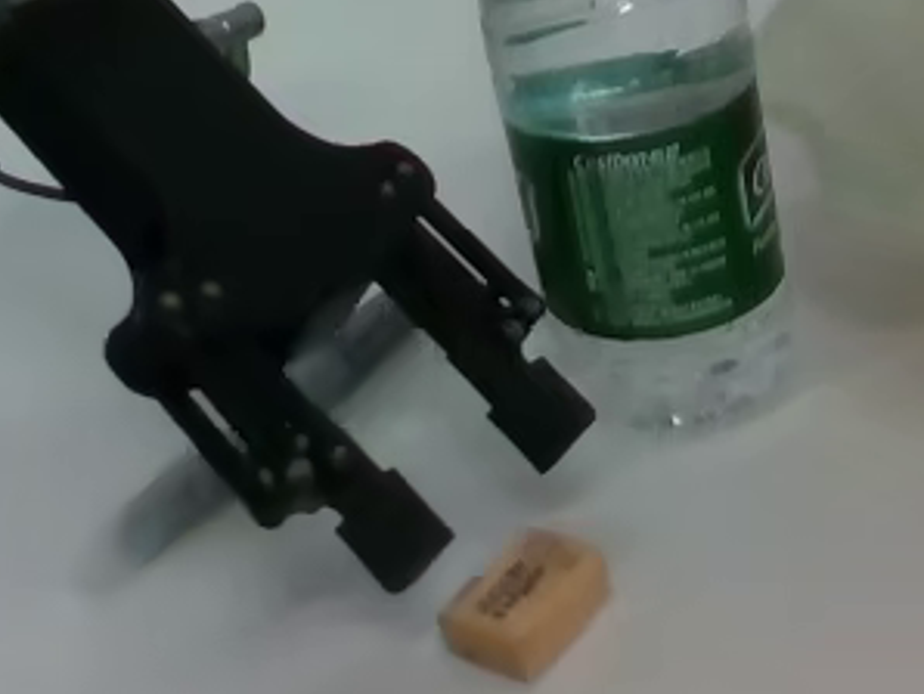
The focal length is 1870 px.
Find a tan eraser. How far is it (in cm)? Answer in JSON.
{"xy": [516, 621], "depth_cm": 39.0}
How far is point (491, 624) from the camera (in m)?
0.391
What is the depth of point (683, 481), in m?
0.437
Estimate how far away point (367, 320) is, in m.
0.512
